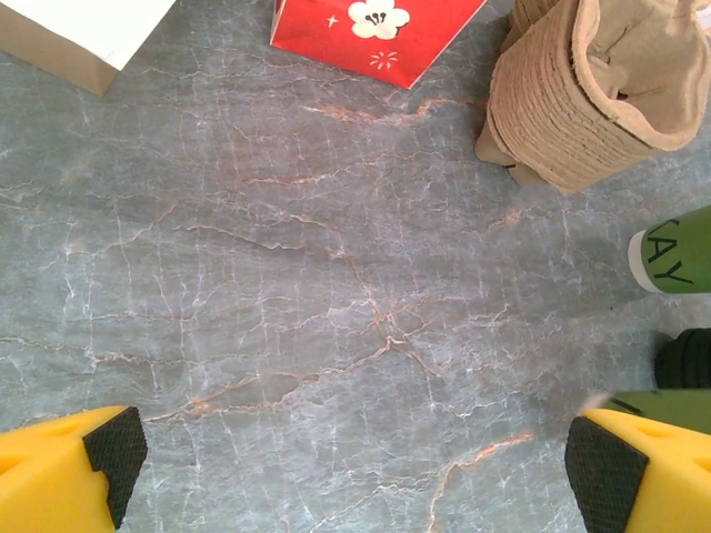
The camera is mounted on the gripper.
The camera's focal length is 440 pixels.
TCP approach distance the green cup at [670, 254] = 272 mm
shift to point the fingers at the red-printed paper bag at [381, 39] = right 15 mm and up 82 mm
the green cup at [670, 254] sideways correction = right 268 mm
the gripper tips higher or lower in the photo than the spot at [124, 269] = lower
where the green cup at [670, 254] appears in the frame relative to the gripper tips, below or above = above
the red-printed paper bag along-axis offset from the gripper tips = 248 mm
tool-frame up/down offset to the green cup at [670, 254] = down 79 mm
